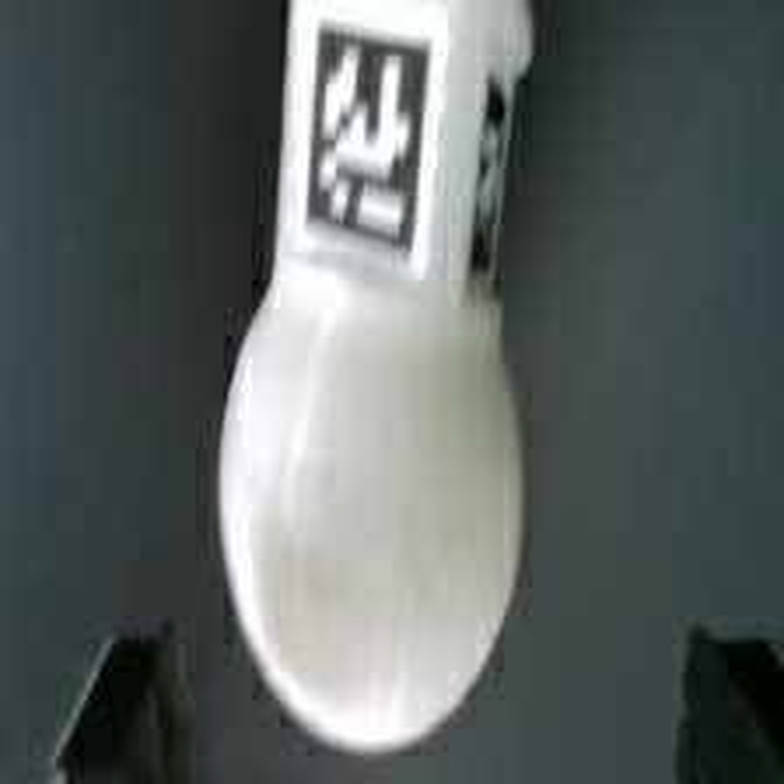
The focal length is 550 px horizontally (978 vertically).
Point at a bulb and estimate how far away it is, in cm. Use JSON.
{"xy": [372, 484], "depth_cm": 8.7}
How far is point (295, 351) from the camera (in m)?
0.09
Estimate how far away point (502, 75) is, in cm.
9.7
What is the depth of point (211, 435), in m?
0.14
